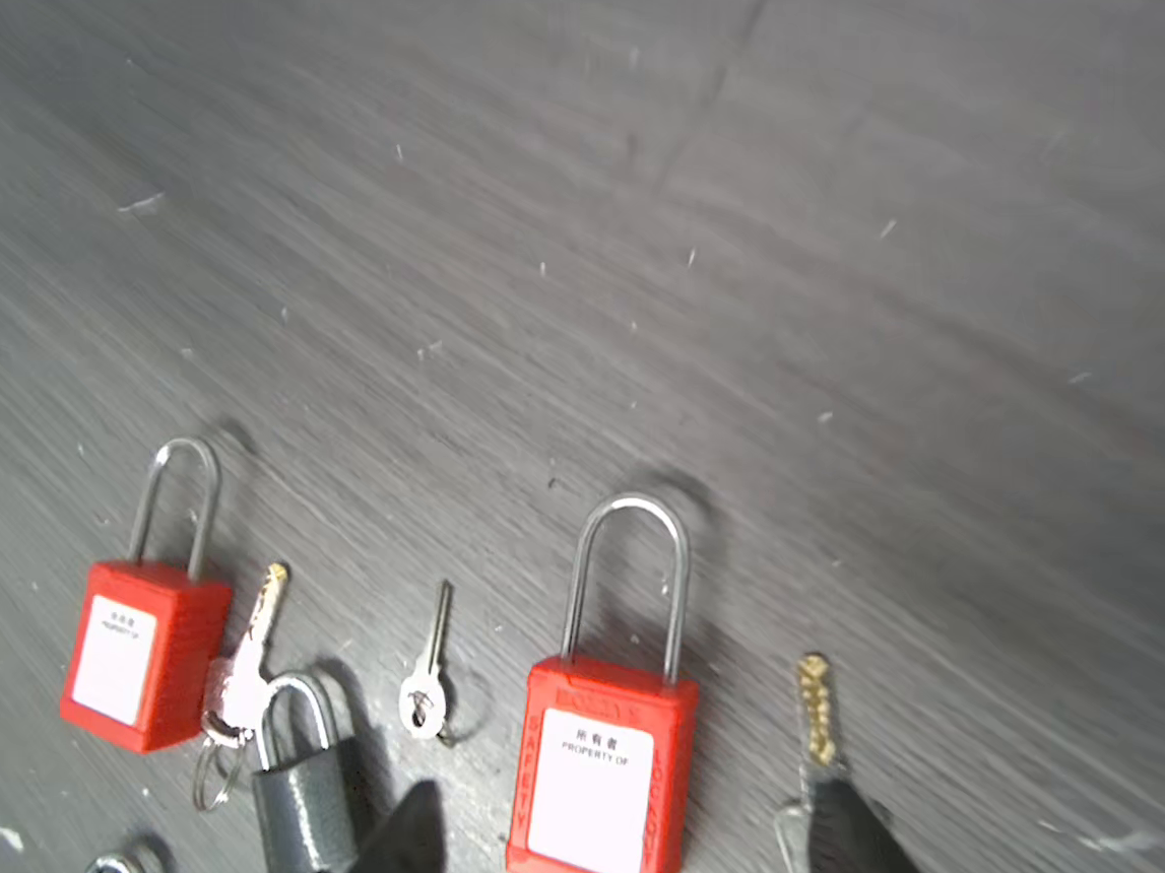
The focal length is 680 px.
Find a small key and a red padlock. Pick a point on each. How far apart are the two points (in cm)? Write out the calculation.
Small key: at (424, 698), depth ≈ 19.4 cm
Red padlock: at (612, 719), depth ≈ 15.9 cm
Difference in the image plane ≈ 5.5 cm
Depth difference = 19.4 - 15.9 = 3.5 cm
Total distance = sqrt(difference in the image plane^2 + depth difference^2) = sqrt(5.5^2 + 3.5^2) = 6.5 cm
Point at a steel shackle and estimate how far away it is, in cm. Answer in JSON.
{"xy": [627, 499], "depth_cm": 17.3}
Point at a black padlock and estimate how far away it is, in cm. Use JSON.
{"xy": [302, 791], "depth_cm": 19.0}
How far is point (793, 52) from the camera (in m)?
0.185
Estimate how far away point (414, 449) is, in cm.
20.6
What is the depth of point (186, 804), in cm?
21.7
